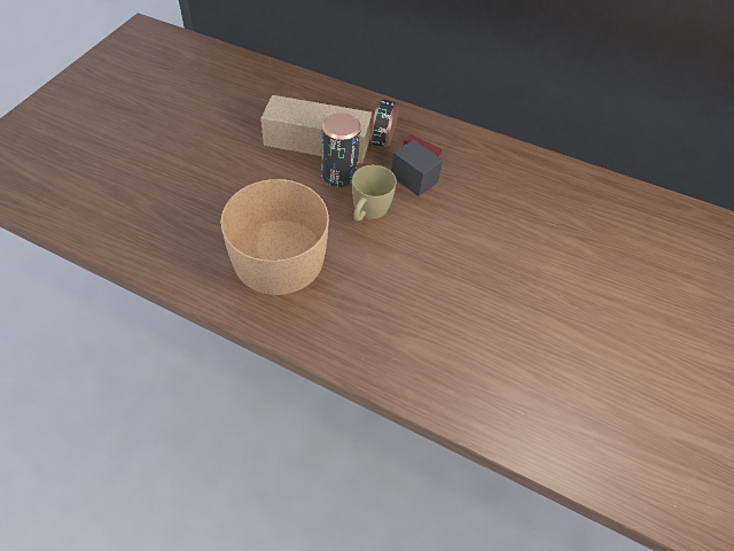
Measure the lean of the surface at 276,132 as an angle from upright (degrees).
About 0°.
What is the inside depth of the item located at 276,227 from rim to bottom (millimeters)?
About 93 millimetres.
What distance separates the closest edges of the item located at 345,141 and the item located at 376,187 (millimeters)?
About 23 millimetres.
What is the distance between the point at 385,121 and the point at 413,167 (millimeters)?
About 111 millimetres.
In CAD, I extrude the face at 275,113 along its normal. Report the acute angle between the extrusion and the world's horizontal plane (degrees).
About 90°.
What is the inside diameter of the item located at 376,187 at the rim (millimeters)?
About 72 millimetres.
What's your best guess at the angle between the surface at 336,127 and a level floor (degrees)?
About 1°.
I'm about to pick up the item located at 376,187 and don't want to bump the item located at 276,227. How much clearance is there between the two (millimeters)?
About 60 millimetres.
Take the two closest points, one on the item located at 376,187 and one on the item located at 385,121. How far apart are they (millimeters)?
About 93 millimetres.
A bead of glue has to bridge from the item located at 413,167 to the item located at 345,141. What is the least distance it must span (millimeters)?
About 62 millimetres.
